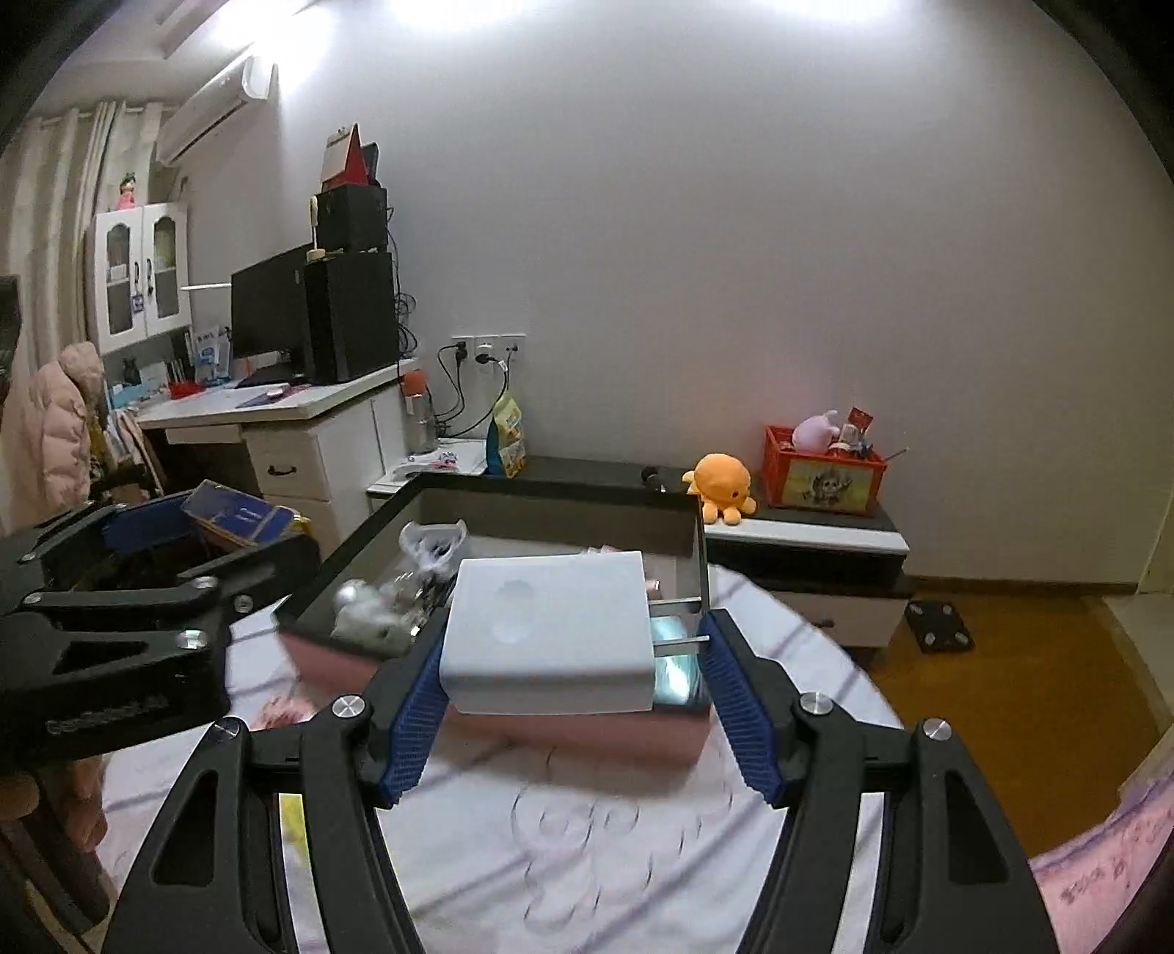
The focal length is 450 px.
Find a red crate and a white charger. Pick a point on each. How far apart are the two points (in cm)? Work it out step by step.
Red crate: pixel (813, 481), depth ~ 105.9 cm
White charger: pixel (540, 634), depth ~ 10.2 cm
Offset across the image ~ 62.3 cm
Depth offset = 105.9 - 10.2 = 95.7 cm
Distance = sqrt(offset across the image**2 + depth offset**2) = sqrt(62.3**2 + 95.7**2) = 114.2 cm
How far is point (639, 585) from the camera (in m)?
0.112
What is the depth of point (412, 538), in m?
0.339
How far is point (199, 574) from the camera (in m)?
0.085
